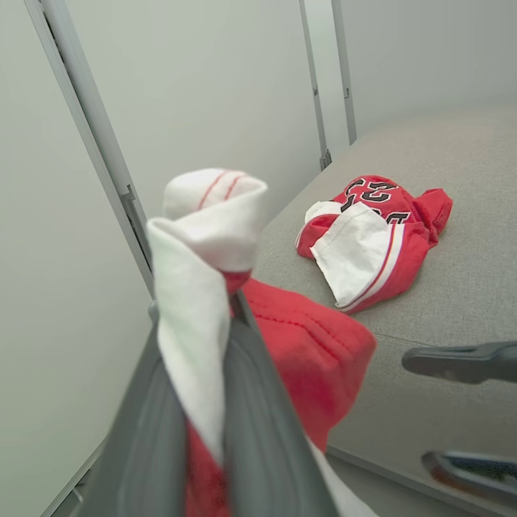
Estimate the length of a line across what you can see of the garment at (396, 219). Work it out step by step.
True span ≈ 20.6 cm
Opposite edges: (323, 274), (440, 188)
Apparent span = √((440 - 323)² + (274 - 188)²) = 145 px
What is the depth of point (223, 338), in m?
0.071
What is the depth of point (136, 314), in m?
0.776
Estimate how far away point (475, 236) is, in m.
0.463
